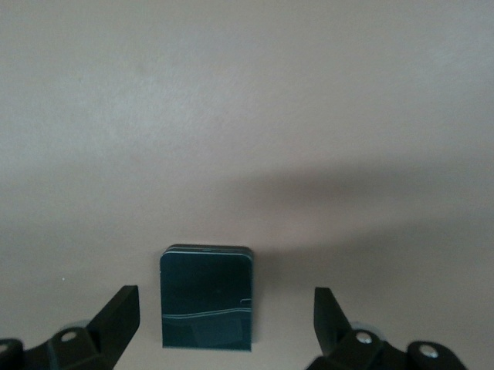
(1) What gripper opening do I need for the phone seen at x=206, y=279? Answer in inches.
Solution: ~2.8 inches.
